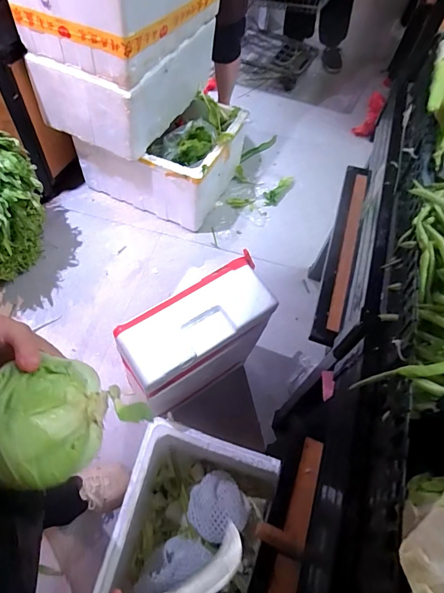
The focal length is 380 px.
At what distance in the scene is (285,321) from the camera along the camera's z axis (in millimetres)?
1389

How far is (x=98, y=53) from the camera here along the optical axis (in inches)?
39.18

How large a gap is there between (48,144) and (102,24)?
0.511 m

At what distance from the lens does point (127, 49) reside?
961 millimetres

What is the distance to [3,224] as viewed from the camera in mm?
1066

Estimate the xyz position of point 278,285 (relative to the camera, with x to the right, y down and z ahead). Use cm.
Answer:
(20.3, -5.0, 146.4)

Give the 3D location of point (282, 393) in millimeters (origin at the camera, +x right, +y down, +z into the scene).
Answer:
(183, 298, 1275)

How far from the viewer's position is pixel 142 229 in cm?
153.6

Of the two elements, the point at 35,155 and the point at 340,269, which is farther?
the point at 35,155

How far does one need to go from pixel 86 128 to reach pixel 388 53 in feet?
6.586

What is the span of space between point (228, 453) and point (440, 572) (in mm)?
626

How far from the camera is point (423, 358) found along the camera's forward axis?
44.7 cm

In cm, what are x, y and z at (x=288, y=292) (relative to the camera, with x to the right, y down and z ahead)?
(23.5, -2.2, 144.9)

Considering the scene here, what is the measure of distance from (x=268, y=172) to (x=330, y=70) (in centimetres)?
108.2

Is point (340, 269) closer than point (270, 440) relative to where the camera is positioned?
Yes

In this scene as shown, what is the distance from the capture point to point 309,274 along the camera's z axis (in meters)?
1.515

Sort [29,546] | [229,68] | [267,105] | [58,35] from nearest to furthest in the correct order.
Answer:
[29,546] → [58,35] → [229,68] → [267,105]

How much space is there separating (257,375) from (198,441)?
426mm

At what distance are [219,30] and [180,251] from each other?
2.962 feet

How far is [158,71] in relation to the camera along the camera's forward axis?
1.133m

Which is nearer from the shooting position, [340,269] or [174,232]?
[340,269]

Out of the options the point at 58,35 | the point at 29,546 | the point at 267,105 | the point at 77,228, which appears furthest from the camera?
the point at 267,105

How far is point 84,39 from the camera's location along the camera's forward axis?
96.9cm
